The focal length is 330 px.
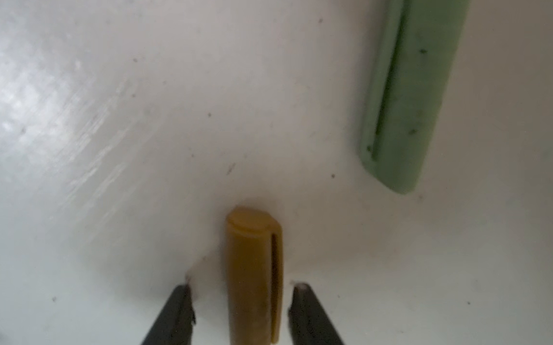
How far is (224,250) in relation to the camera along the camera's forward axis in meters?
0.10

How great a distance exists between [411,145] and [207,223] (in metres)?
0.06

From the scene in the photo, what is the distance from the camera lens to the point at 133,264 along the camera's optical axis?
92mm

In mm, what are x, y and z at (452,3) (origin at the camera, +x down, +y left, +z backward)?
(-36, -39, -72)

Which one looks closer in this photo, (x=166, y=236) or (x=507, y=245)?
(x=166, y=236)

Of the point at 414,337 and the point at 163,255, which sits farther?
the point at 414,337

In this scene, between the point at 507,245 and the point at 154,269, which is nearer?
the point at 154,269

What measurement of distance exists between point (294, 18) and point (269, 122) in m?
0.03

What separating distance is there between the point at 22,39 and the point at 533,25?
129 mm

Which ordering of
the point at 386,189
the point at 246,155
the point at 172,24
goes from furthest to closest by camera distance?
1. the point at 386,189
2. the point at 246,155
3. the point at 172,24

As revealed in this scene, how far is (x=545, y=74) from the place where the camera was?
0.345 ft

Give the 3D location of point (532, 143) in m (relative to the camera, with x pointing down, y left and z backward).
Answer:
(-0.010, -0.085, -0.118)

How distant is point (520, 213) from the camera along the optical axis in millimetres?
134

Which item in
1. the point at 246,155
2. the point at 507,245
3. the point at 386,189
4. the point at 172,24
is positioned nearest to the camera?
the point at 172,24

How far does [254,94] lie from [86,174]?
0.147 feet

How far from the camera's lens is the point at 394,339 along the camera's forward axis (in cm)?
14.9

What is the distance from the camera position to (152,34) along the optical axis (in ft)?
0.21

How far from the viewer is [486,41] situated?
0.09 m

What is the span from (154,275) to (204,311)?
0.87 inches

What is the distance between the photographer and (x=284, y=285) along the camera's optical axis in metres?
0.12

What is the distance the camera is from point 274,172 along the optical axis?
0.09 m

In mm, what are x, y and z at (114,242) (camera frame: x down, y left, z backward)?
(17, 44, -87)
